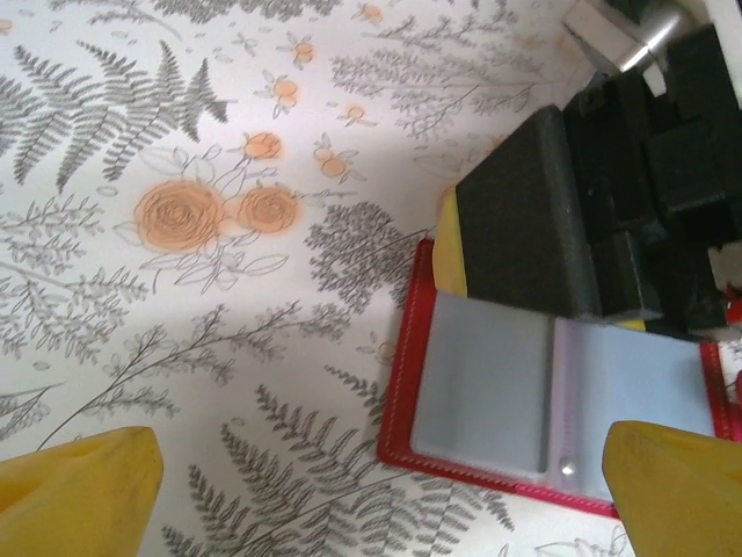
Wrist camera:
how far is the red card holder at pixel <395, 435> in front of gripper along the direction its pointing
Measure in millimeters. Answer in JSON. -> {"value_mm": 67}
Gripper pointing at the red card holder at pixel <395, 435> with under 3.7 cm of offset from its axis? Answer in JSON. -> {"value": false}
